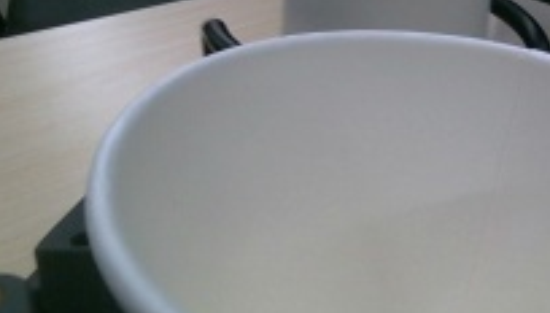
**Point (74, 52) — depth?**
446 millimetres

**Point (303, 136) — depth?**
92 millimetres

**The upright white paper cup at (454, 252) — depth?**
99 millimetres

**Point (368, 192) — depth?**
98 millimetres

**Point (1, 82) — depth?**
412 millimetres

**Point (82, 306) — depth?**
69 millimetres

